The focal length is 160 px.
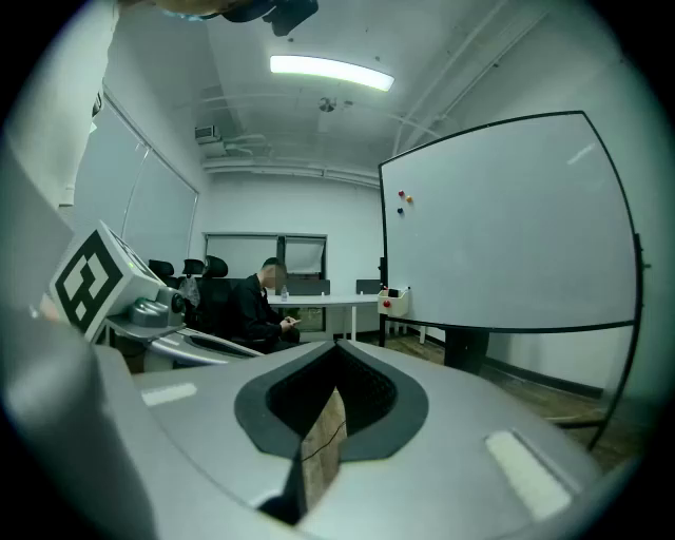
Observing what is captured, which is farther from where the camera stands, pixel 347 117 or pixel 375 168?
pixel 375 168

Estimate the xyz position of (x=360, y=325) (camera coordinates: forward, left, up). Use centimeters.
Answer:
(267.0, -37.1, -103.8)

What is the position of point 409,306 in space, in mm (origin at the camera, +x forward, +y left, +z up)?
(711, -337, -193)

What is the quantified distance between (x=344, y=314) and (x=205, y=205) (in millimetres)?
3072

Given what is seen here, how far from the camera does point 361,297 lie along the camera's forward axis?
2.344 meters

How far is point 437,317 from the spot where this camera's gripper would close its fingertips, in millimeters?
691

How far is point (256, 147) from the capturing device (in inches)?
79.98

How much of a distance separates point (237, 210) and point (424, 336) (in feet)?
12.143

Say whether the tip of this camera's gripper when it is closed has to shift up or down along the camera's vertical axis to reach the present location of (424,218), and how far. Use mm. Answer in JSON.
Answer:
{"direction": "up", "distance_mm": 273}

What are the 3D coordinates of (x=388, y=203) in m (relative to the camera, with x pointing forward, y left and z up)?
(0.816, -0.271, 0.344)

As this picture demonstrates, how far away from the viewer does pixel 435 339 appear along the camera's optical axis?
2140mm

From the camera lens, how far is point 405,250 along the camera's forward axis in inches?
29.30

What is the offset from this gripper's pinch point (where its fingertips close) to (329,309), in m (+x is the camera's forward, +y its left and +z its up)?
(2.559, 0.153, -0.693)

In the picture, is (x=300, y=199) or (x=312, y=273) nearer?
(x=300, y=199)

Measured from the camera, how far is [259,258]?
251.3 cm

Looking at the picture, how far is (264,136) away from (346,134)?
1.363m

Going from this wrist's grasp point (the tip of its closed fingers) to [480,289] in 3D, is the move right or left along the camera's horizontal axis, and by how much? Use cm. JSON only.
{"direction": "right", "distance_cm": 55.7}

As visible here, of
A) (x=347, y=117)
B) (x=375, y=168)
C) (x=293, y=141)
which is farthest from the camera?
(x=375, y=168)

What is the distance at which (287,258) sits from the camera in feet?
9.000

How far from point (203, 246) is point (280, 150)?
2104 millimetres

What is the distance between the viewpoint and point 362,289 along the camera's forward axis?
104.05 inches

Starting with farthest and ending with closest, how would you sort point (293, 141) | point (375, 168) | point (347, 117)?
point (375, 168) > point (293, 141) > point (347, 117)

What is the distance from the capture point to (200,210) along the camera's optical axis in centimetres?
210.0

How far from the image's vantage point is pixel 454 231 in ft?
1.906

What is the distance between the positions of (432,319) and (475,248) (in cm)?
34.7

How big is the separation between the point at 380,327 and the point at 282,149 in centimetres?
298.6

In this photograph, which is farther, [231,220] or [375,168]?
[375,168]
